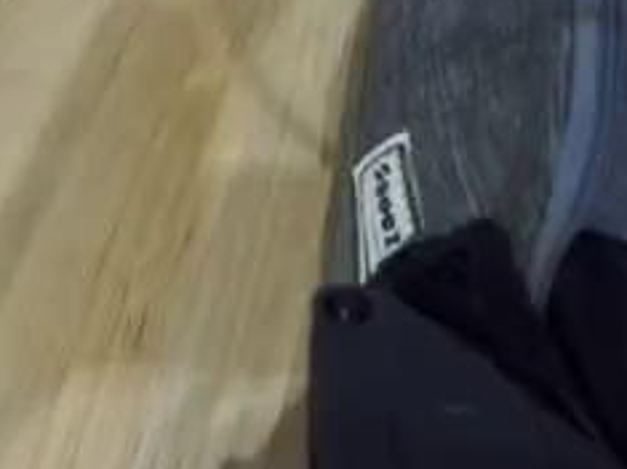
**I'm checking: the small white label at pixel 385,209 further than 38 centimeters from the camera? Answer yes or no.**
no

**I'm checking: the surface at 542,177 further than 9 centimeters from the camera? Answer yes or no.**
yes

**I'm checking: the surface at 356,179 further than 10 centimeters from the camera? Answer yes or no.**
yes

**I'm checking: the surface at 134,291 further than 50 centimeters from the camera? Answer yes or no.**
no

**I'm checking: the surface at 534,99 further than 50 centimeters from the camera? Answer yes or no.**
no

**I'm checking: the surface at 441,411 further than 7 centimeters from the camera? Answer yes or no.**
yes

